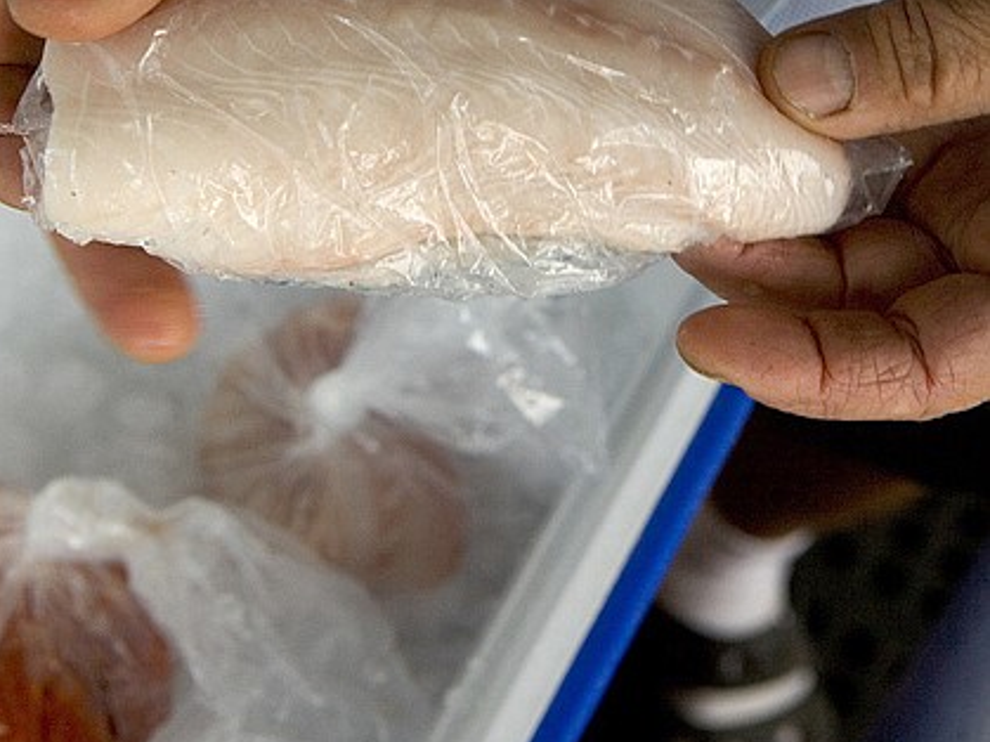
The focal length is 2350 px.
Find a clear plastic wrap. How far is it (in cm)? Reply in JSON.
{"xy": [428, 107], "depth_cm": 57.0}
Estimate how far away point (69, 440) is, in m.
0.799
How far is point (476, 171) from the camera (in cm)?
57.7
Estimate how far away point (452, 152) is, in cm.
57.4
